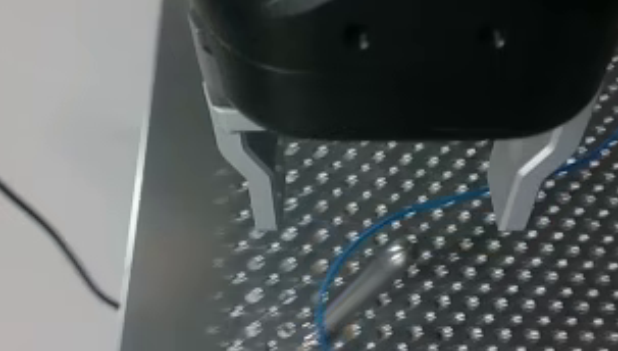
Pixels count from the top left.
Operator: Estimate how far from the lens point (133, 331) is.
1. 34.9 centimetres
2. 15.8 centimetres
3. 7.2 centimetres
4. 76.7 centimetres
Robot: 1
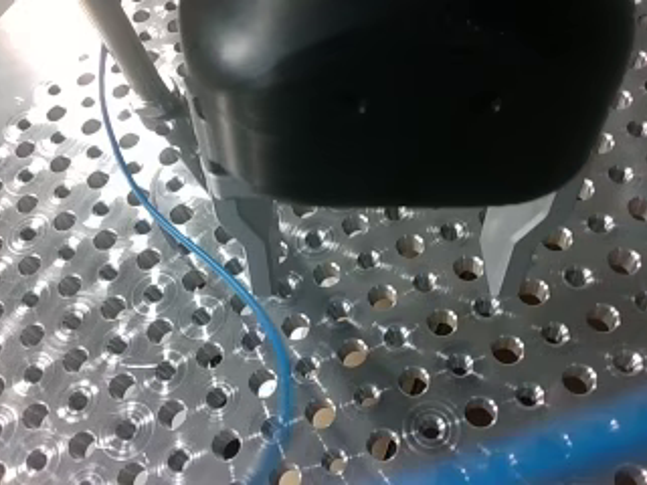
Operator: Estimate how far from the lens point (512, 391) is.
1. 30.3 centimetres
2. 9.3 centimetres
3. 16.8 centimetres
4. 54.7 centimetres
Robot: 3
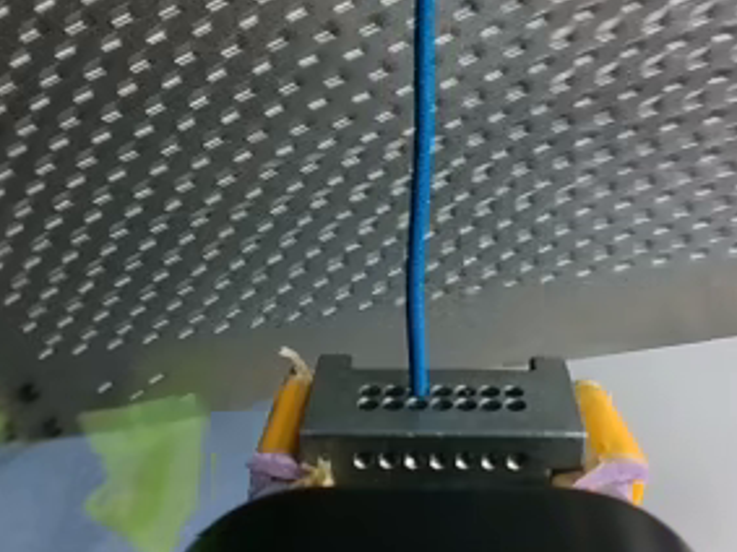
Operator: Estimate how far from the lens point (454, 110) is.
1. 36.1 centimetres
2. 72.4 centimetres
Robot: 1
